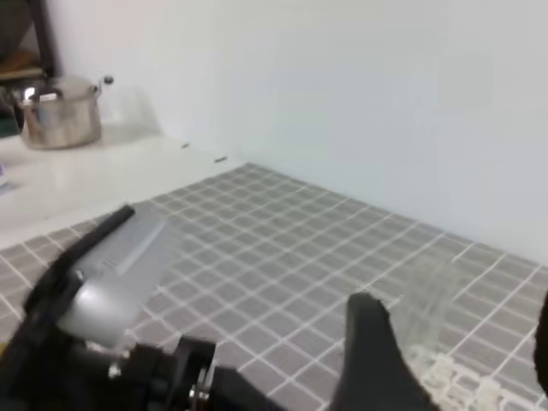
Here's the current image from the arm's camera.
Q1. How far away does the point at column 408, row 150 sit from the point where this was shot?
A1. Depth: 83.1 cm.

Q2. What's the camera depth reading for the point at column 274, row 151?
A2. Maybe 106.6 cm.

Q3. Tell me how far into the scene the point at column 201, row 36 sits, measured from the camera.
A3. Looks like 112.2 cm.

